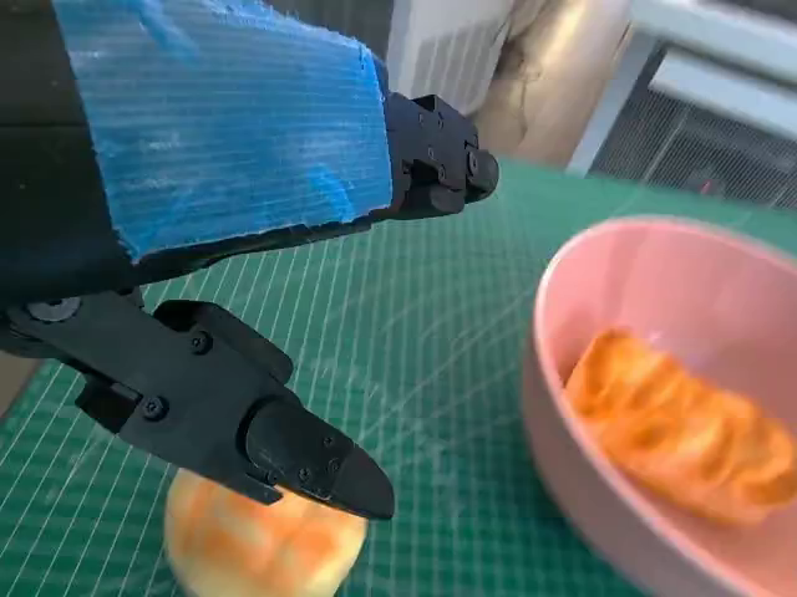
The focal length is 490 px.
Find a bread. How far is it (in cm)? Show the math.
Pixel: (233, 546)
Opposite edges: (166, 528), (349, 568)
Size in pixels = sqrt((349 - 166)**2 + (568 - 528)**2) = 187 px
True size ~ 6.8 cm
Depth = focal length * true size / size in pixels = 490 * 6.8 / 187 = 17.8 cm
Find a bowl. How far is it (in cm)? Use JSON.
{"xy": [701, 291], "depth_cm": 27.7}
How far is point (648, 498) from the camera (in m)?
0.239
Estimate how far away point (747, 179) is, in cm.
120.7
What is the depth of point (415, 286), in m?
0.330
